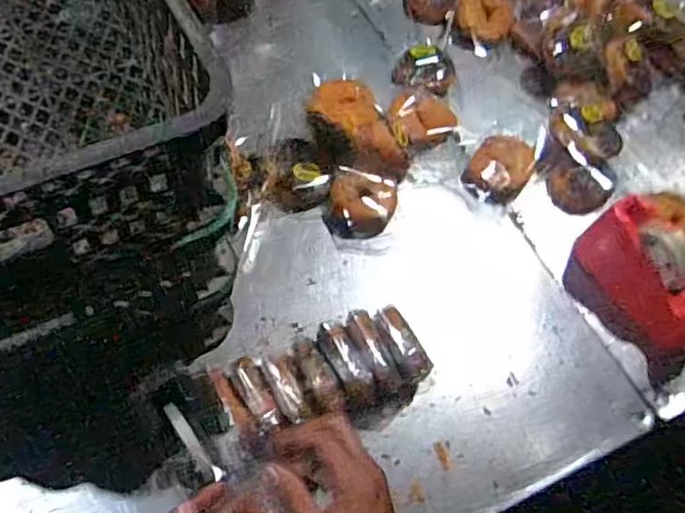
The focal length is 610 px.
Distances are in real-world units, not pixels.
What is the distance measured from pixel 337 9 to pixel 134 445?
0.842 metres

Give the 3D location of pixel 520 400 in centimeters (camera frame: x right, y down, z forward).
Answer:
(22.0, 18.1, 76.3)

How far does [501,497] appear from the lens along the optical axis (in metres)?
0.716

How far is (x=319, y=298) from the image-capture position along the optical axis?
31.67 inches

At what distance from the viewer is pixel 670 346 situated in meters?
0.820

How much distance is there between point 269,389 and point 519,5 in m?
0.819

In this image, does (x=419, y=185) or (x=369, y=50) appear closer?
(x=419, y=185)

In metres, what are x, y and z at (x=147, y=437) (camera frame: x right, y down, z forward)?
(-0.209, 0.194, 0.627)

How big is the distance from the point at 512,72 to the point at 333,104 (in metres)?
0.351

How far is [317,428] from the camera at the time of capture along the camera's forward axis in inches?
18.27

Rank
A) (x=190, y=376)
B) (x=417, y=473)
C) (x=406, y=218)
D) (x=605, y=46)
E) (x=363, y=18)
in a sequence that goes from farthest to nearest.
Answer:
(x=363, y=18)
(x=605, y=46)
(x=406, y=218)
(x=417, y=473)
(x=190, y=376)

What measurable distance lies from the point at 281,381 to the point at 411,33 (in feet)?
2.226

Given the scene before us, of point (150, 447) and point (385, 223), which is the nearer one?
point (150, 447)

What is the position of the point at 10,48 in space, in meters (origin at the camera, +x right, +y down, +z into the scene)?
(-0.334, -0.209, 0.600)

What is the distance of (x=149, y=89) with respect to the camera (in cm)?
58.7

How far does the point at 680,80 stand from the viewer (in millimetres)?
992

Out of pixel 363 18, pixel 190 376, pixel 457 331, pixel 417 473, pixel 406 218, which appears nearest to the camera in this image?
pixel 190 376

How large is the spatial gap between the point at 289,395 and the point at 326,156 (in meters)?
0.358

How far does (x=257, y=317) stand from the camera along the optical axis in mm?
775

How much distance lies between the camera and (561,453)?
74.8 cm

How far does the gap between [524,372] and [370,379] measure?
23.0cm

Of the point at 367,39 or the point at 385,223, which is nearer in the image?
the point at 385,223

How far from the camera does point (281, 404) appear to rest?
63.4 centimetres
